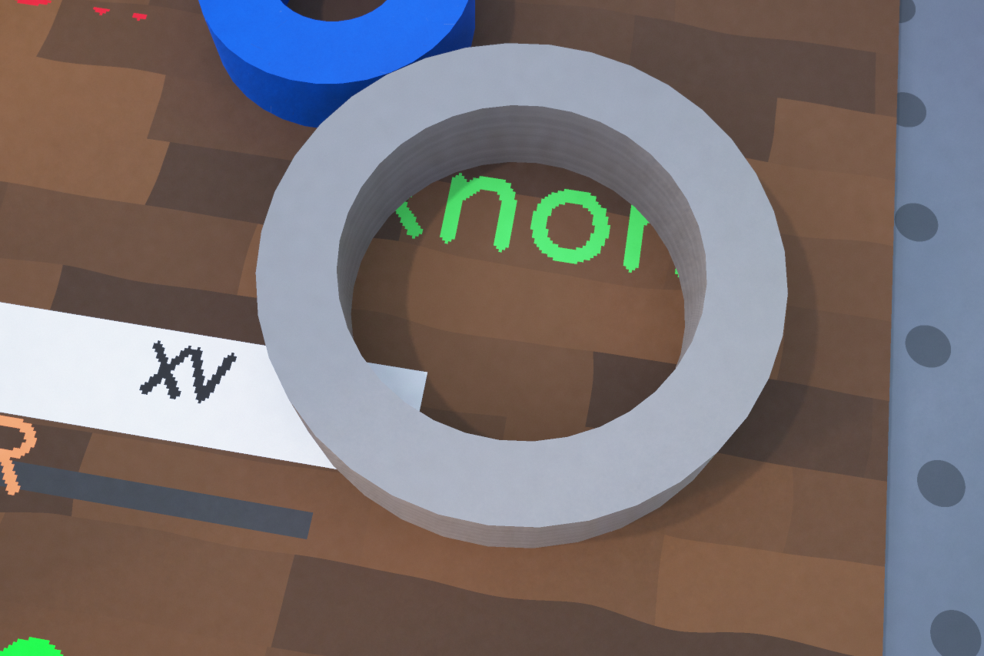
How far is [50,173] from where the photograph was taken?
24.1cm

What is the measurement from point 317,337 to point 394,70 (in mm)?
69

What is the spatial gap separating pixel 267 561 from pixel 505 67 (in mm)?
118

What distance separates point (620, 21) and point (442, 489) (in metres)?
0.136

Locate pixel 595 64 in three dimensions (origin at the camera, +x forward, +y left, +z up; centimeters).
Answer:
(22.5, -2.3, 5.9)

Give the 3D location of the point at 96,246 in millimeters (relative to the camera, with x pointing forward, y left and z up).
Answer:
(234, 92, 19)

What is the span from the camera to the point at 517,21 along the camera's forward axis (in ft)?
0.847

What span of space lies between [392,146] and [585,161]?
0.047 m

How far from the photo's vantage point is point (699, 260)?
0.699ft

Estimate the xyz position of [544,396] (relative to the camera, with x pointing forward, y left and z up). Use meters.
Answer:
(0.221, -0.012, -0.015)

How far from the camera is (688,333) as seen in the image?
0.718 feet

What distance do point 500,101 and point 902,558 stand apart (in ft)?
0.426

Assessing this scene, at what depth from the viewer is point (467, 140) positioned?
23.1cm

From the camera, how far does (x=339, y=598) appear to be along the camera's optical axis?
205 millimetres

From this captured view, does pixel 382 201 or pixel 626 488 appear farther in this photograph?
pixel 382 201

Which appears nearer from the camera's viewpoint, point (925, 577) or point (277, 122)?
point (925, 577)

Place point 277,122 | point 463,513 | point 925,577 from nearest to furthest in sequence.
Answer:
1. point 463,513
2. point 925,577
3. point 277,122

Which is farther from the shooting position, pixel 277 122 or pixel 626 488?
pixel 277 122

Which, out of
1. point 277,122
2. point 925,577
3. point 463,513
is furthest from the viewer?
point 277,122

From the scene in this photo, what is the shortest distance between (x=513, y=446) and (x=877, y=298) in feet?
0.318

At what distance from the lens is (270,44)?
0.761 ft

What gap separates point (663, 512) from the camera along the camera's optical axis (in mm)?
212

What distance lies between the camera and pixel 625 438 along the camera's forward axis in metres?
0.193
